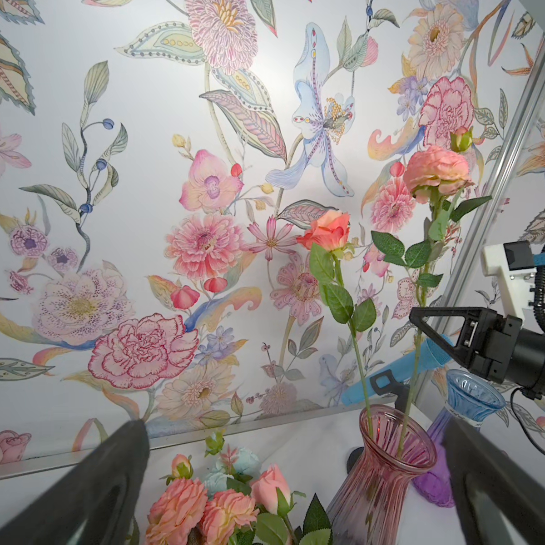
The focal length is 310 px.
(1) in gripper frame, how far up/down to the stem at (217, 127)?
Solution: The gripper should go 5.5cm up.
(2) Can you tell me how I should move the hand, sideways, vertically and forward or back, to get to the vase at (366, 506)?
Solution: It needs 8.7cm right, 33.6cm down and 15.2cm forward.
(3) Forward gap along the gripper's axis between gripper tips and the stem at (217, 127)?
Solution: 42.1cm in the pointing direction.
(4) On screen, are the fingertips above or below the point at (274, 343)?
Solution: In the image, the fingertips are below the point at (274, 343).
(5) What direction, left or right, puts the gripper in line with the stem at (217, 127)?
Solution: For the stem at (217, 127), it's left.
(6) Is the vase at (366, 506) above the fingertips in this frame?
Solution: No.
